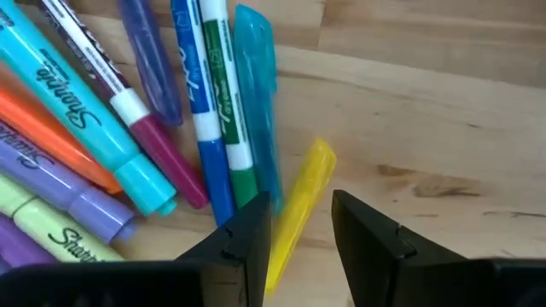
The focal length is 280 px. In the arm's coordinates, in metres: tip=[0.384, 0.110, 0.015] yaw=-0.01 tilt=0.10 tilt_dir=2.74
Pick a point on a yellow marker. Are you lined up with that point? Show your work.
Yellow marker: pixel (304, 174)
Going straight down, the gripper lands at: (304, 183)
Offset right in the picture ≈ 0.000 m
Offset up in the picture ≈ 0.004 m
Picture right, in the arm's axes = (cos(yaw), sin(yaw)) = (cos(-0.01), sin(-0.01)) = (1.000, -0.010)
Picture up, in the arm's axes = (-sin(yaw), cos(yaw)) = (0.010, 1.000)
Move = offset right · picture right + offset up · picture up = 0.000 · (1.000, -0.010) + 0.004 · (0.010, 1.000) = (0.000, 0.004) m
Target = tip + move = (0.384, 0.110) + (0.000, 0.004) = (0.384, 0.114) m
Distance to move = √(0.000² + 0.004²) = 0.004 m
Lined up (within 0.02 m)? 0.004 < 0.02, so yes
